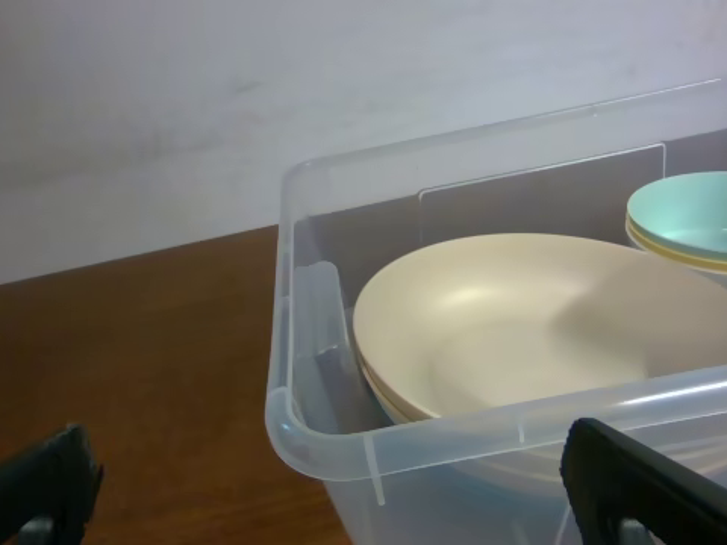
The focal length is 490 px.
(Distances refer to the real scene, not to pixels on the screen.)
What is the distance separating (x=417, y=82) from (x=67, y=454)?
1.822 ft

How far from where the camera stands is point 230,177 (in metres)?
0.587

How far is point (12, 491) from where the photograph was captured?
6.9cm

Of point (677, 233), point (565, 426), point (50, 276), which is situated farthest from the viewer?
point (50, 276)

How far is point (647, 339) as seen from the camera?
0.976 ft

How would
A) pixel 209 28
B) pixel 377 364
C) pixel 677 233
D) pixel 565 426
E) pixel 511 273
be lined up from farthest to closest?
pixel 209 28, pixel 677 233, pixel 511 273, pixel 377 364, pixel 565 426

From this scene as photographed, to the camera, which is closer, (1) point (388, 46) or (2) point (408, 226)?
(2) point (408, 226)

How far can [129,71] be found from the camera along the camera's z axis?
0.517 m

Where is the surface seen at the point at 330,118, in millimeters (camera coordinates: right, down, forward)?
(-39, -179, 571)

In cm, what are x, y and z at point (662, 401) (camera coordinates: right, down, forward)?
(8.4, 3.6, 14.2)

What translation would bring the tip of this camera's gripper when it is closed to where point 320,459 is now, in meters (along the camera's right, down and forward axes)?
(-0.006, 0.020, 0.047)

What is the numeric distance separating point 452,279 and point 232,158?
349 mm

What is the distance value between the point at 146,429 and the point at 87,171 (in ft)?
1.174

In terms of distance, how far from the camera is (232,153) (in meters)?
0.574

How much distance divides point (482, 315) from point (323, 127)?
0.333 meters

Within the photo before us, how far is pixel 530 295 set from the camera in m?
0.342

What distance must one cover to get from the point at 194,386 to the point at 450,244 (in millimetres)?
222

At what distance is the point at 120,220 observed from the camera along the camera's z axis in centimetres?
59.2

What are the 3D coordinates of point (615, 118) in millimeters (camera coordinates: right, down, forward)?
(186, -114, 372)

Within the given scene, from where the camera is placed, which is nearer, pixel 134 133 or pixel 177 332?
pixel 177 332

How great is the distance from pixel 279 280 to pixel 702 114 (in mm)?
355

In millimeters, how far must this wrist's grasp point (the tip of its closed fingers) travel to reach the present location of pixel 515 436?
66

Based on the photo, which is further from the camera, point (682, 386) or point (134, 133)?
point (134, 133)

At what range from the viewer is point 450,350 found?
1.049ft

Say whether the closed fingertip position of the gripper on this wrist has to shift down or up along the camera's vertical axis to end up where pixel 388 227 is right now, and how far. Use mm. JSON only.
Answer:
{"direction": "up", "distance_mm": 69}

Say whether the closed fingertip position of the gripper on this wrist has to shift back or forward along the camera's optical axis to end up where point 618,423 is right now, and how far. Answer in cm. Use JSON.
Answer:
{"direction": "forward", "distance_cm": 4.8}

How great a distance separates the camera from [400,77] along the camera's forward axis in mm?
561
